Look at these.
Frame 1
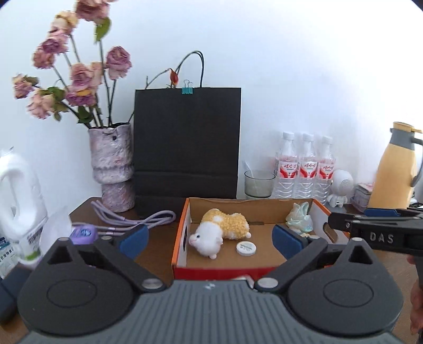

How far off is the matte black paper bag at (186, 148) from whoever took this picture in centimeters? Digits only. 44.2
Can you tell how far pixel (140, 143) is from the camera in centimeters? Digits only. 44.2
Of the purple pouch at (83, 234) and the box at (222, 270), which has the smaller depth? box
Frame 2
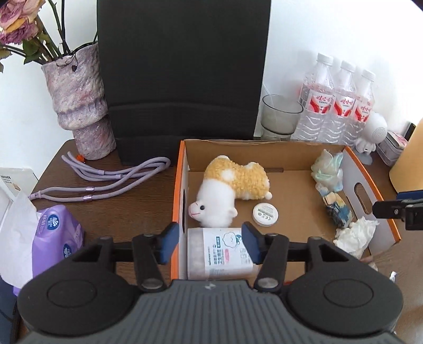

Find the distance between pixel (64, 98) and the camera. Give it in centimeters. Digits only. 25.7
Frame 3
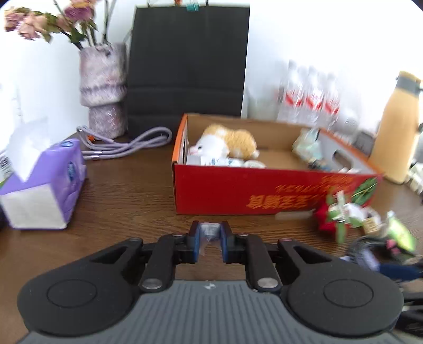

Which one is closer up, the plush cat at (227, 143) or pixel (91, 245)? pixel (91, 245)
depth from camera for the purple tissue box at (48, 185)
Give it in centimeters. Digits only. 15.5
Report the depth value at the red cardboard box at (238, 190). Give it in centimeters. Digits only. 22.1
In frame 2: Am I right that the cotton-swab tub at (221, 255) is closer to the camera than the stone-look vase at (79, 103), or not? Yes.
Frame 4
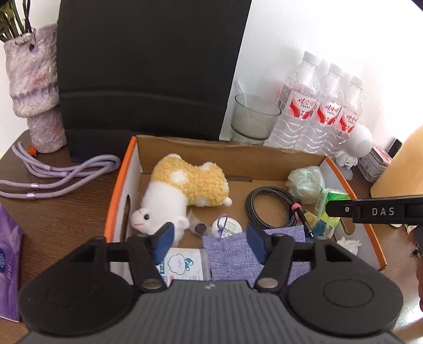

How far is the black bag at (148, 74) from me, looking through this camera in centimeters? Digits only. 21.3
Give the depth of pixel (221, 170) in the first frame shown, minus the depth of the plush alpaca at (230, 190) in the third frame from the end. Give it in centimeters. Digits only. 17.0
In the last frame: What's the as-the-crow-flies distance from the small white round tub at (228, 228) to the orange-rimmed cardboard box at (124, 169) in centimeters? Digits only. 14.6
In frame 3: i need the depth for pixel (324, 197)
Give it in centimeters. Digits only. 23.8
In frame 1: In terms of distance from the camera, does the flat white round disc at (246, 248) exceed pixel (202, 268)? Yes.
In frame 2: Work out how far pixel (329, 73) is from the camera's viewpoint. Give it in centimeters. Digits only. 30.0
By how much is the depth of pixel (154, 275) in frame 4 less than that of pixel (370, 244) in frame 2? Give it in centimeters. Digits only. 17.9
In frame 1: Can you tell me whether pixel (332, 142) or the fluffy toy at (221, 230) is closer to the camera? fluffy toy at (221, 230)
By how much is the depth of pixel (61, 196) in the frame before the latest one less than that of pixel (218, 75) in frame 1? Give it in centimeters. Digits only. 30.0
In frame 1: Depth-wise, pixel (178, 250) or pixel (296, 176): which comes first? pixel (178, 250)
